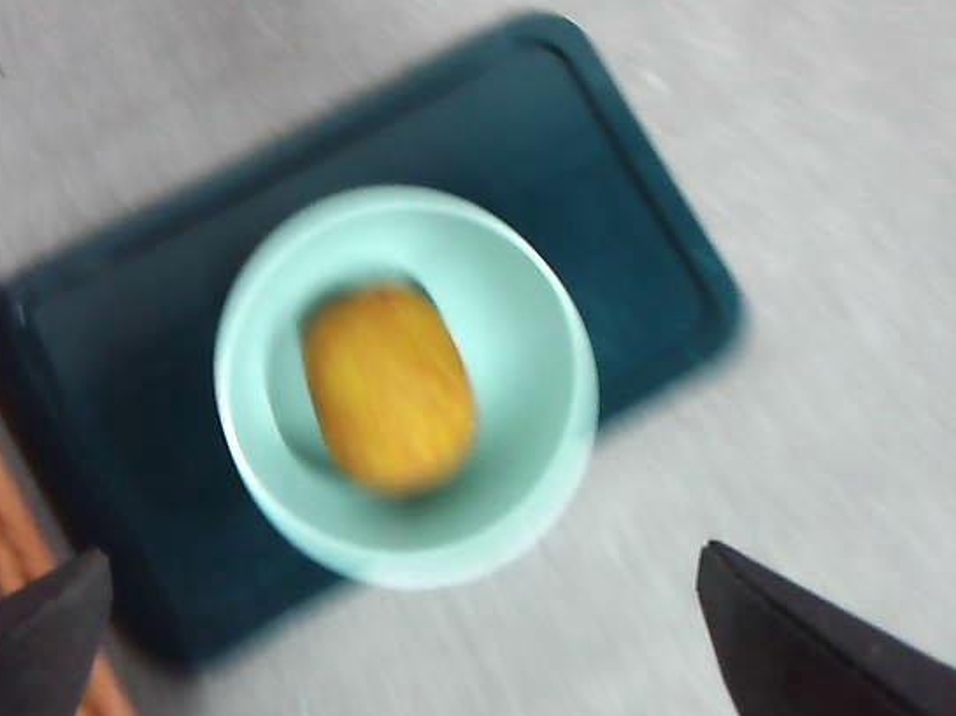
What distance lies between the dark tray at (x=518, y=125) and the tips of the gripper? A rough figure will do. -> 10 in
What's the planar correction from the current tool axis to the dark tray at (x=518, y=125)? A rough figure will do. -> 2 in to the right; 2 in up
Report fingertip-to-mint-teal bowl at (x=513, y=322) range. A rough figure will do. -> 7 in
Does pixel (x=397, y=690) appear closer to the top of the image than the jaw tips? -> no
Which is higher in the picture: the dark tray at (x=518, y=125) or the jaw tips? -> the dark tray at (x=518, y=125)
